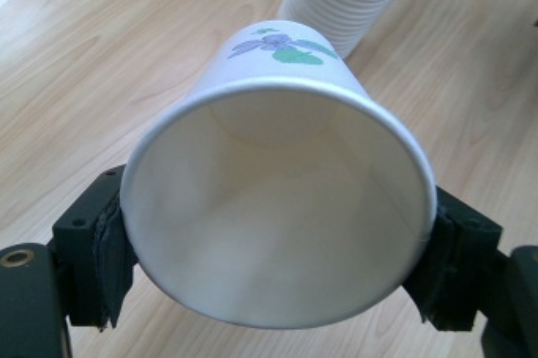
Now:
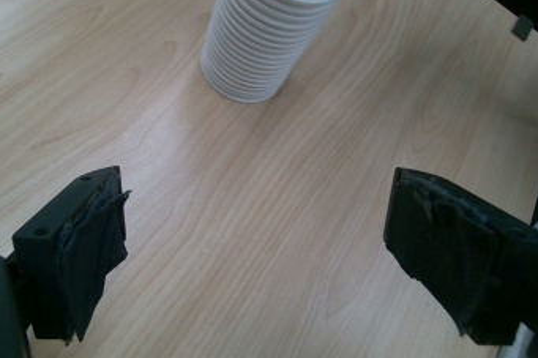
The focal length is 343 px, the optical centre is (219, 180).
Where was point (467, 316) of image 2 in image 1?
on the gripper
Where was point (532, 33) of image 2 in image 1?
out of view
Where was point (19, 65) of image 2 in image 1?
[113, 28]
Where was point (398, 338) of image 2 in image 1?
hidden
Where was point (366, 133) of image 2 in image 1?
[441, 91]
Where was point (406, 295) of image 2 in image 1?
hidden
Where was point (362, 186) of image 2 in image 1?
[439, 142]
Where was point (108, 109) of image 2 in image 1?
[196, 68]
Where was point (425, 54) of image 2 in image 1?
[496, 13]
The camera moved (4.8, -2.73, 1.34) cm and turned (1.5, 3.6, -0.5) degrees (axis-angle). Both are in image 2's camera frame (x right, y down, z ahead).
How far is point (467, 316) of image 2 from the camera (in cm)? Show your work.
In image 1: it moves with the camera, so can't triangulate
Depth ≈ 6.5 cm
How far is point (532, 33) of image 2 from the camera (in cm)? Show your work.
In image 1: out of view, so can't triangulate
Depth ≈ 43.4 cm
